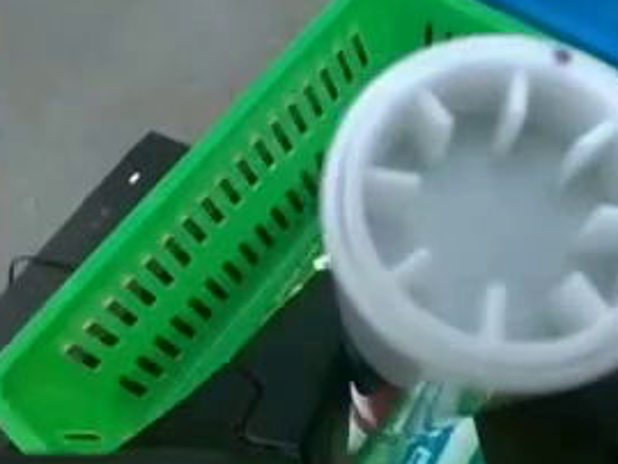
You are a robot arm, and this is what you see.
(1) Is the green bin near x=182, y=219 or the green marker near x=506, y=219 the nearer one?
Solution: I'd say the green marker.
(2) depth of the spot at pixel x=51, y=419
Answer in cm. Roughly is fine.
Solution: The spot at pixel x=51, y=419 sits about 18 cm away.
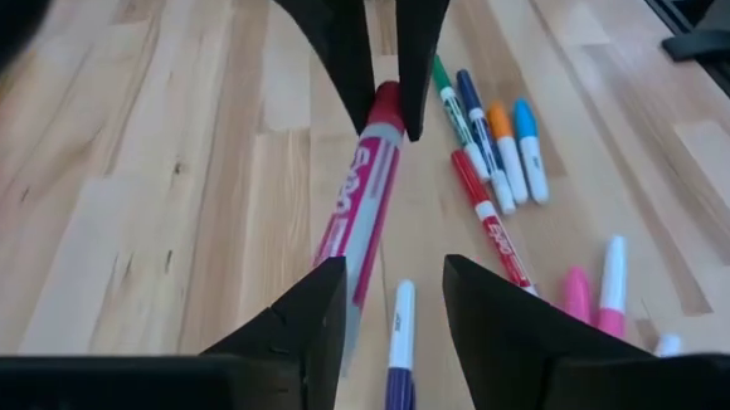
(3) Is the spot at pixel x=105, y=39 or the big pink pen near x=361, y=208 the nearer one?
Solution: I'd say the big pink pen near x=361, y=208.
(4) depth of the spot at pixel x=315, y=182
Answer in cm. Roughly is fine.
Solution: The spot at pixel x=315, y=182 sits about 29 cm away.
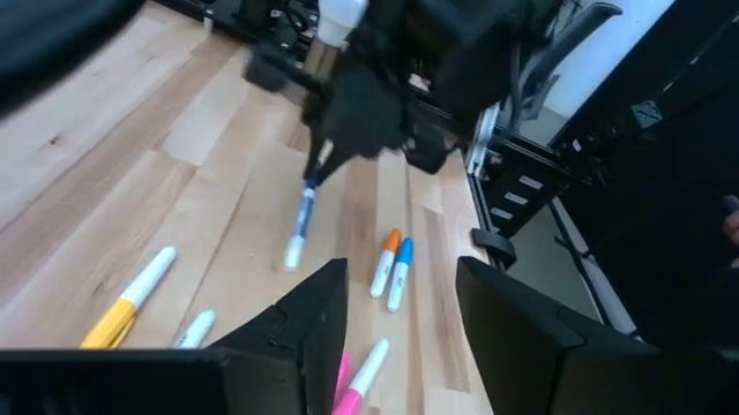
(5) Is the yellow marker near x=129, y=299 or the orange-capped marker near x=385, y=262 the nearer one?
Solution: I'd say the yellow marker.
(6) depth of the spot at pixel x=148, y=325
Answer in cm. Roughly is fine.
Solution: The spot at pixel x=148, y=325 sits about 23 cm away.
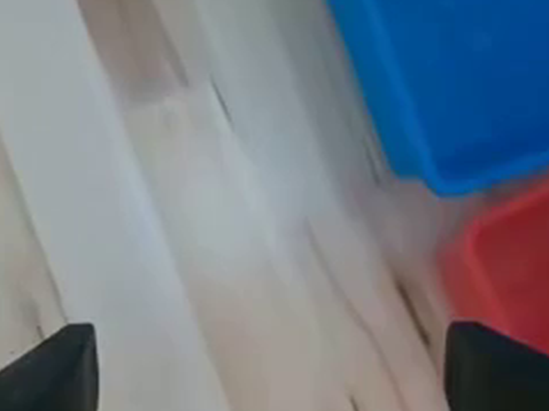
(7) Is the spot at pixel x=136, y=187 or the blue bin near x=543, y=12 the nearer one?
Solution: I'd say the spot at pixel x=136, y=187.
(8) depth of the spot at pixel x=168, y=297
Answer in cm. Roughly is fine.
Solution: The spot at pixel x=168, y=297 sits about 27 cm away.
